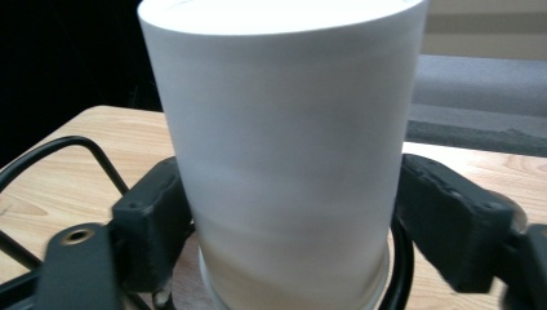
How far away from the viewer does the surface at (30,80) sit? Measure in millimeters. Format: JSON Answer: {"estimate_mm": 892}
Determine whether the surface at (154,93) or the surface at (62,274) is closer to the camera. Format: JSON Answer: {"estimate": "surface at (62,274)"}
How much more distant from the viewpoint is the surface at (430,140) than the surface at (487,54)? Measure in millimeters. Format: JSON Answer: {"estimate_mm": 178}
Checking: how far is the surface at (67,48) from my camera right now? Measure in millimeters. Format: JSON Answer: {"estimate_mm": 986}
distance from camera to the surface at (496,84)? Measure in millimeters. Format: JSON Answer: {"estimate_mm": 1639}
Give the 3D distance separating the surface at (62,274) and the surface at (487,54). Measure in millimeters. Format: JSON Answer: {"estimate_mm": 1510}
